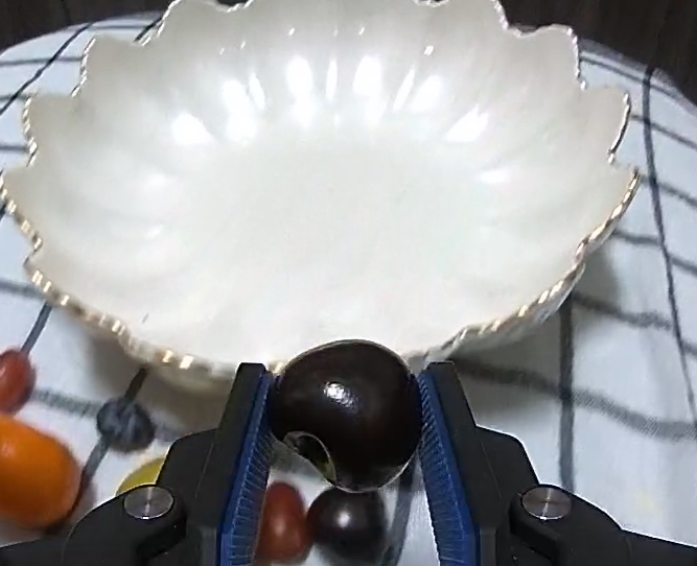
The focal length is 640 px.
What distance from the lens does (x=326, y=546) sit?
199mm

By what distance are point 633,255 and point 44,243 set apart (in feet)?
0.86

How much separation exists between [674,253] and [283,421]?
0.25m

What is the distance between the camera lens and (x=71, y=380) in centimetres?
25.8

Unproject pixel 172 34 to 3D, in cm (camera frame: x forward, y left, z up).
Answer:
(34.6, 10.3, 14.3)

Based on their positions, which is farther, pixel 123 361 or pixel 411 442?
pixel 123 361

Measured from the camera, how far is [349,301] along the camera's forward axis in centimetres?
27.5

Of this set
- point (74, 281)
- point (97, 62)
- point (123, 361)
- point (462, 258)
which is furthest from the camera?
point (97, 62)

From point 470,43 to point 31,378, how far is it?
0.935 ft

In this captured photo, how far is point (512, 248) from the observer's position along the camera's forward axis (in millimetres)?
279

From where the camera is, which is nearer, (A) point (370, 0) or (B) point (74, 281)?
(B) point (74, 281)

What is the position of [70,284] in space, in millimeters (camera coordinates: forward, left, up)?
(232, 106, -2)

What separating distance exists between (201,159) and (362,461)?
26.9 cm

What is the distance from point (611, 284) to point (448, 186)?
0.10m

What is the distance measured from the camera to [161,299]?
0.27 meters

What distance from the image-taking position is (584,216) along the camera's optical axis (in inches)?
9.66

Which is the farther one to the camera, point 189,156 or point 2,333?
point 189,156

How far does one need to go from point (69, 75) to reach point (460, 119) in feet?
0.91

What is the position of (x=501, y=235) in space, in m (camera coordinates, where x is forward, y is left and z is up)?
(0.289, -0.070, 0.021)

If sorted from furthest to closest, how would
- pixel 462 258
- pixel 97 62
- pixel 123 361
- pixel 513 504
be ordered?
pixel 97 62, pixel 462 258, pixel 123 361, pixel 513 504

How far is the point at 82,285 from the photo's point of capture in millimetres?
243

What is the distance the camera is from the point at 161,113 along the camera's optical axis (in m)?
0.34

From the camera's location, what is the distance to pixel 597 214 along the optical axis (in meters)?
0.23
